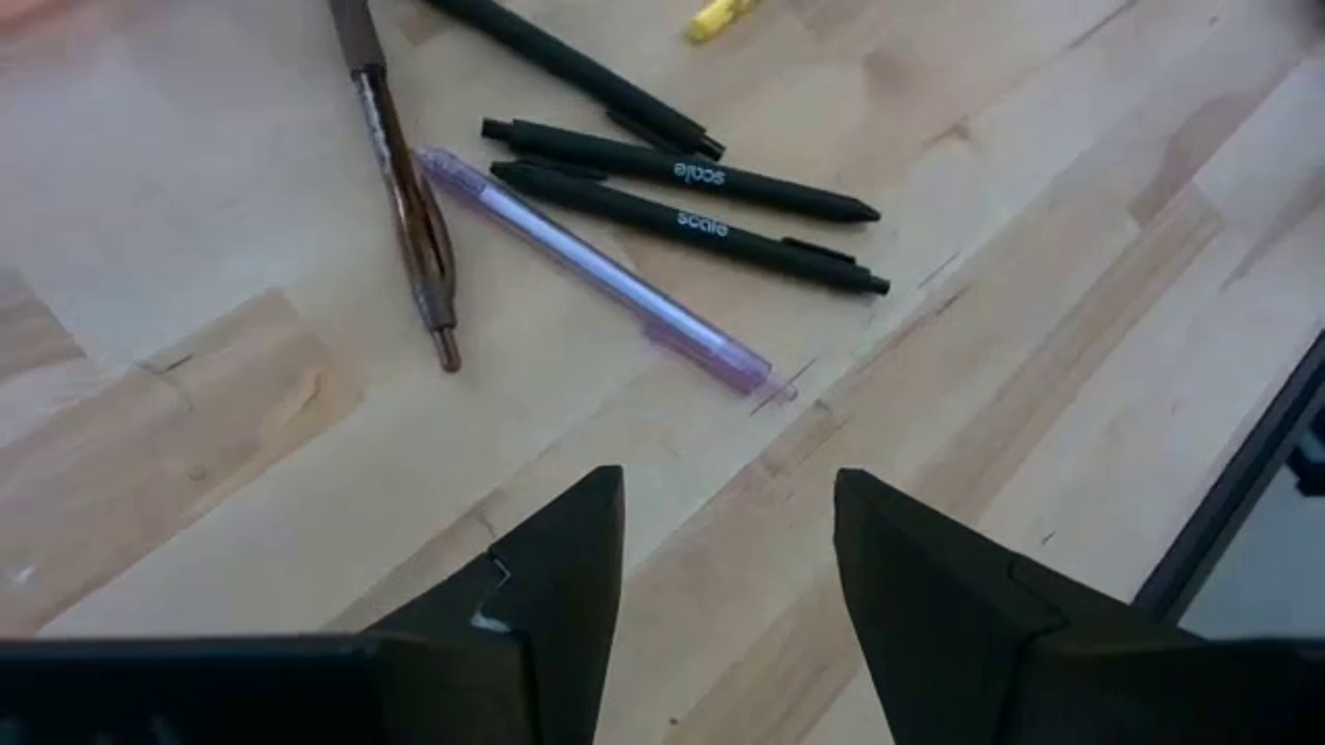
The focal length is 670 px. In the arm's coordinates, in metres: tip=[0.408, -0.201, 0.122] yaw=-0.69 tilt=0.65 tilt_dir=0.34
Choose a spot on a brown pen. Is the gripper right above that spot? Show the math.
Brown pen: at (421, 226)
Going straight down, the gripper lands at: (573, 505)
Error right in the picture ≈ -0.051 m
Error up in the picture ≈ 0.085 m
Picture right, in the arm's axes = (cos(yaw), sin(yaw)) = (cos(-0.69), sin(-0.69)) = (0.771, -0.637)
Picture up, in the arm's axes = (-sin(yaw), cos(yaw)) = (0.637, 0.771)
Move = error right × picture right + error up × picture up = -0.051 × (0.771, -0.637) + 0.085 × (0.637, 0.771) = (0.015, 0.098) m
Goal = tip + move = (0.408, -0.201) + (0.015, 0.098) = (0.423, -0.103) m
Distance to move = √(0.015² + 0.098²) = 0.099 m
Lined up (within 0.02 m)? 0.099 ≥ 0.02, so no
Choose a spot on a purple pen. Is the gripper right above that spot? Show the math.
Purple pen: at (678, 330)
Going straight down, the gripper lands at: (573, 505)
Error right in the picture ≈ 0.033 m
Error up in the picture ≈ 0.059 m
Picture right, in the arm's axes = (cos(yaw), sin(yaw)) = (cos(-0.69), sin(-0.69)) = (0.771, -0.637)
Picture up, in the arm's axes = (-sin(yaw), cos(yaw)) = (0.637, 0.771)
Move = error right × picture right + error up × picture up = 0.033 × (0.771, -0.637) + 0.059 × (0.637, 0.771) = (0.063, 0.024) m
Goal = tip + move = (0.408, -0.201) + (0.063, 0.024) = (0.471, -0.177) m
Distance to move = √(0.063² + 0.024²) = 0.067 m
Lined up (within 0.02 m)? 0.067 ≥ 0.02, so no
